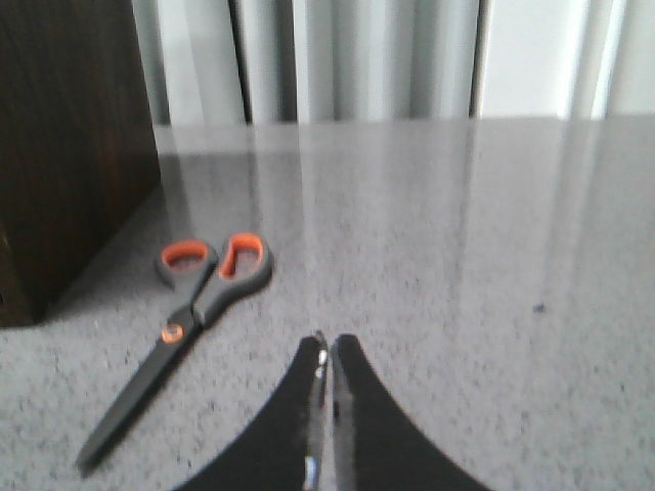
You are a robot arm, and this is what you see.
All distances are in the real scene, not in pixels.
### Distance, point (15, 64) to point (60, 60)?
The vector from point (15, 64) to point (60, 60) has a length of 5.0 cm.

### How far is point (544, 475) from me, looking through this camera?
As far as I can tell, point (544, 475) is 19.2 cm from the camera.

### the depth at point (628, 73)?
Point (628, 73) lies at roughly 69.0 cm from the camera.

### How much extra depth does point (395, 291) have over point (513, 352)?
Depth-wise, point (395, 291) exceeds point (513, 352) by 5.8 cm.

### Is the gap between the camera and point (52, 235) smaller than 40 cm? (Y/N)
Y

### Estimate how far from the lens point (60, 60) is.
Relative to the camera, point (60, 60) sits at a depth of 31.7 cm.

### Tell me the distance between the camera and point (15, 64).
In camera coordinates, point (15, 64) has a depth of 27.0 cm.

